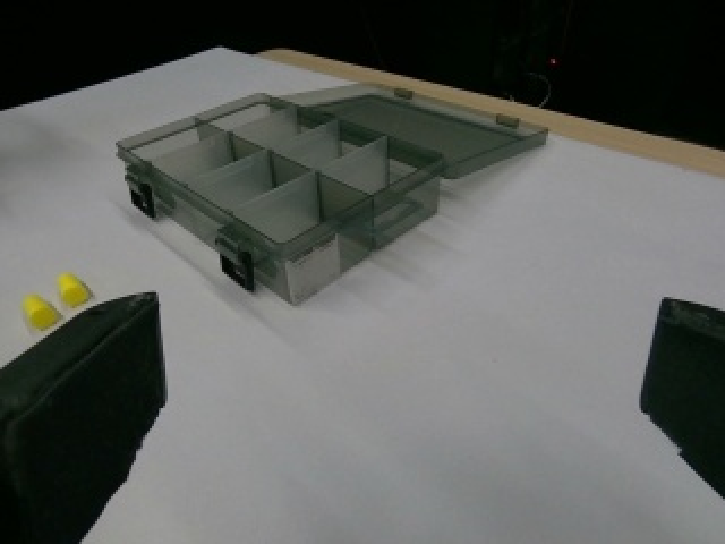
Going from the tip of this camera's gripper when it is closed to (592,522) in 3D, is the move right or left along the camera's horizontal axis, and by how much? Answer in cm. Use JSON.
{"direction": "right", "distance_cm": 7.3}

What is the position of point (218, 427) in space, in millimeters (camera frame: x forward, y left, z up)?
(210, 62, -67)

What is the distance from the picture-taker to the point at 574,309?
0.249 metres

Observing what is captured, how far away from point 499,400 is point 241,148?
0.812 ft

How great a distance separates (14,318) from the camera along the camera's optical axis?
0.893 feet

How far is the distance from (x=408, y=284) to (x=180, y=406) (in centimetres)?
13.2

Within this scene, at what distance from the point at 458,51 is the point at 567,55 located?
32.7 cm

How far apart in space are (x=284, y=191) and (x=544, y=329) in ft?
0.527

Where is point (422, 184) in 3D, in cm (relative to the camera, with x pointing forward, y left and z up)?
(29.4, -3.6, 5.2)

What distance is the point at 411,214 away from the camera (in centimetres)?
30.2

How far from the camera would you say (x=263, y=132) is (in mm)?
375

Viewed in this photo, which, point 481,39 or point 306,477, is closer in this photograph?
point 306,477

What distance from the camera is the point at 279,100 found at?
40.2cm

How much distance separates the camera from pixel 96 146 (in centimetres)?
45.4

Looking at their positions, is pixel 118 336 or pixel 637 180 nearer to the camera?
pixel 118 336

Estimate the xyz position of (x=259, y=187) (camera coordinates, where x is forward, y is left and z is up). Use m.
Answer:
(0.332, 0.070, 0.058)

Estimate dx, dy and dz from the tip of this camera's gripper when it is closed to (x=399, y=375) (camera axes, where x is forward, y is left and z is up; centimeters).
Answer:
(11.3, -1.0, -4.0)

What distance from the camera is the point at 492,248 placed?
29.3 cm

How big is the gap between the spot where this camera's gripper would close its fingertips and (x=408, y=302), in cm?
15.1

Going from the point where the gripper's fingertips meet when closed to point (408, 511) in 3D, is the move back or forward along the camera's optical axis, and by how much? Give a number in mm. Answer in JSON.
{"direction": "forward", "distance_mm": 65}

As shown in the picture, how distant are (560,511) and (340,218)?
0.531ft

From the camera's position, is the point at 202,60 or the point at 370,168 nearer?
the point at 370,168

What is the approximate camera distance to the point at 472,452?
193mm

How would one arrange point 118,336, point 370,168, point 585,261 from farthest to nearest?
point 370,168, point 585,261, point 118,336

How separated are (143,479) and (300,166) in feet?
0.641

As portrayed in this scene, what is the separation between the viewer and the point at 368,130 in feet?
1.117

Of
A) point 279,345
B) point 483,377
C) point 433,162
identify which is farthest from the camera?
point 433,162
